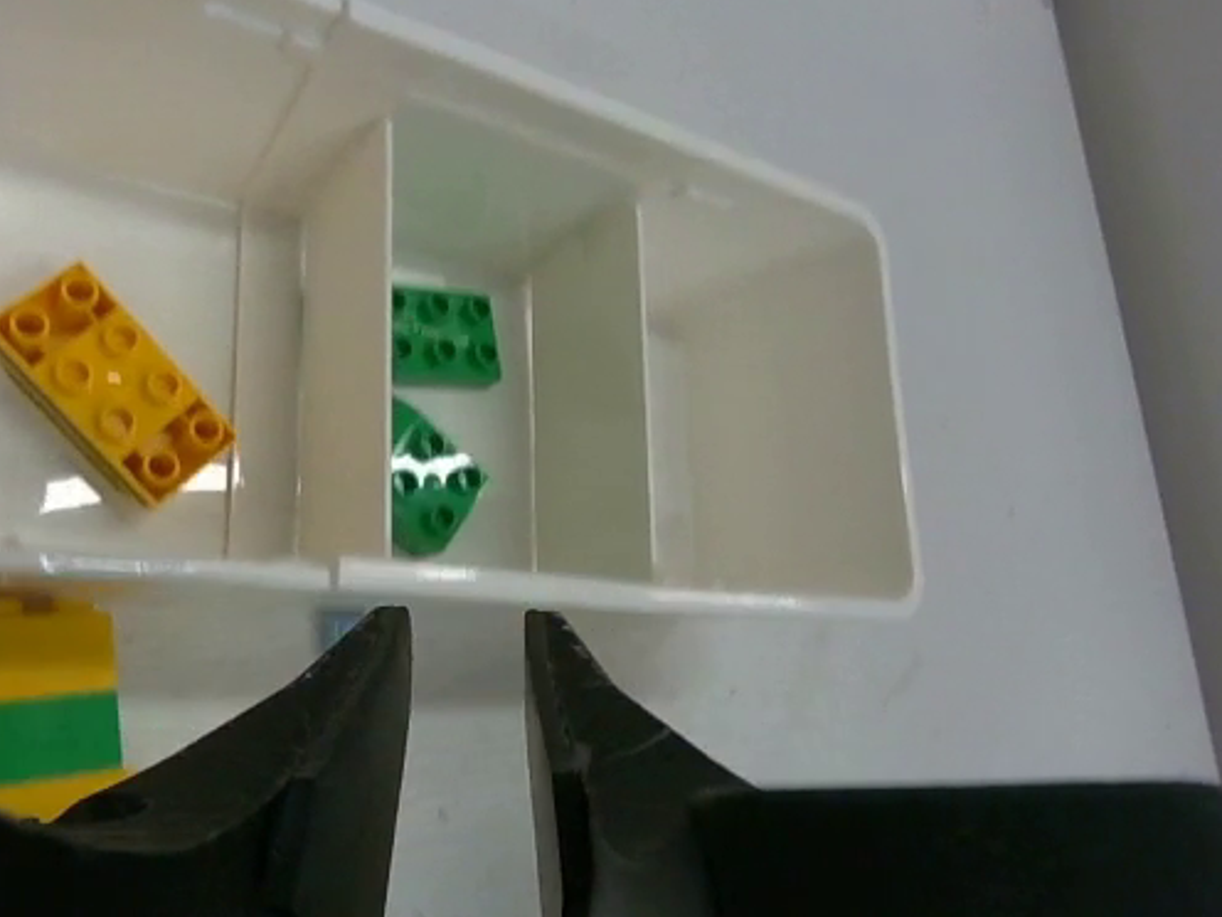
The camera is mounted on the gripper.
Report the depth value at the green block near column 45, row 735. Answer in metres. Roughly 0.222 m.
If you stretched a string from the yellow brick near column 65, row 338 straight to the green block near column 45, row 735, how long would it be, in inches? Roughly 4.1 in.
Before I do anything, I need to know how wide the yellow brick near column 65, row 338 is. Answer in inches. Roughly 1.3 in.
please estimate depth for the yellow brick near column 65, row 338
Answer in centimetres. Roughly 25.3 cm.
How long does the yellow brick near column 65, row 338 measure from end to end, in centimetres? Roughly 6.1 cm.
